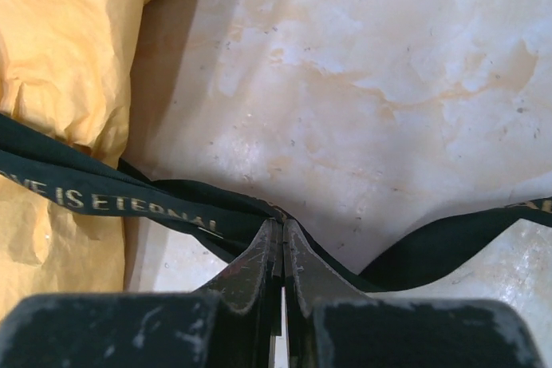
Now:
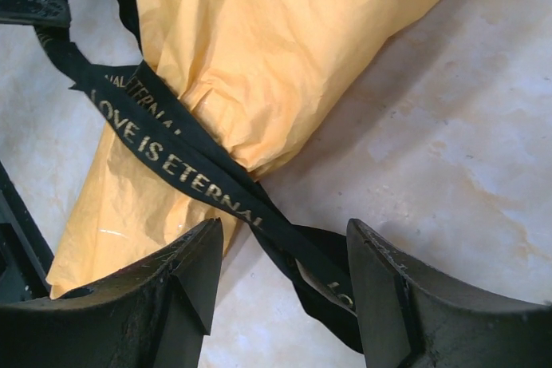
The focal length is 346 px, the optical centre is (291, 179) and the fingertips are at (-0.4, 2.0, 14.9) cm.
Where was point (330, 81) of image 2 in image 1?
[112, 13]
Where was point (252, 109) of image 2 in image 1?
[63, 82]
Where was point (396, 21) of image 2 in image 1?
out of view
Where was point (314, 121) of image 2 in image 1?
[120, 63]
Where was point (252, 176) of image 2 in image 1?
[101, 154]
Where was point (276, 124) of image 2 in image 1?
[92, 86]
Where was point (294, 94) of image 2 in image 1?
[90, 46]
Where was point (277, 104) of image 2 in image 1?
[83, 65]
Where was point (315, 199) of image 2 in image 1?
[192, 161]
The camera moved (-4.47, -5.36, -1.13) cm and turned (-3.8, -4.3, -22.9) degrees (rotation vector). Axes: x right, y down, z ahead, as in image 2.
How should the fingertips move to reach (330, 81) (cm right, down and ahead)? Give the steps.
In image 1: (112, 13)
Lens distortion: small
With the camera's turn undone = (112, 13) rotated by (3.8, 4.3, 22.9) degrees = (220, -64)
Parallax in y = -64 - 81 = -145 px
Pixels from centre = -64 - 179 = -243 px
Depth = (focal length · move down - pixels from centre · move ahead) / parallax = (346 · (-5.36) - (-243) · (-1.13)) / (-145) = (-1854.56 - 274.59) / (-145) = -2129.15 / (-145) = 14.7 cm
Right of the camera = (x - centre x) · depth / focal length = (330 - 291) · 14.7 / 346 = 1.7 cm
Down from the camera = (y - centre y) · depth / focal length = (81 - 179) · 14.7 / 346 = -4.2 cm
Offset = (right, down, depth) - fingertips = (1.7, -4.2, 14.7) - (-0.4, 2.0, 14.9) = (2.1, -6.2, -0.2) cm
Between the fingers? no
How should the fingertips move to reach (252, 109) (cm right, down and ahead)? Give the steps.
In image 1: (63, 82)
Lens distortion: small
With the camera's turn undone = (63, 82) rotated by (3.8, 4.3, 22.9) degrees = (151, -14)
Parallax in y = -14 - 109 = -123 px
Pixels from centre = -14 - 179 = -193 px
Depth = (focal length · move down - pixels from centre · move ahead) / parallax = (346 · (-5.36) - (-193) · (-1.13)) / (-123) = (-1854.56 - 218.09) / (-123) = -2072.65 / (-123) = 16.9 cm
Right of the camera = (x - centre x) · depth / focal length = (252 - 291) · 16.9 / 346 = -1.9 cm
Down from the camera = (y - centre y) · depth / focal length = (109 - 179) · 16.9 / 346 = -3.4 cm
Offset = (right, down, depth) - fingertips = (-1.9, -3.4, 16.9) - (-0.4, 2.0, 14.9) = (-1.5, -5.4, 2.0) cm
Between the fingers? no
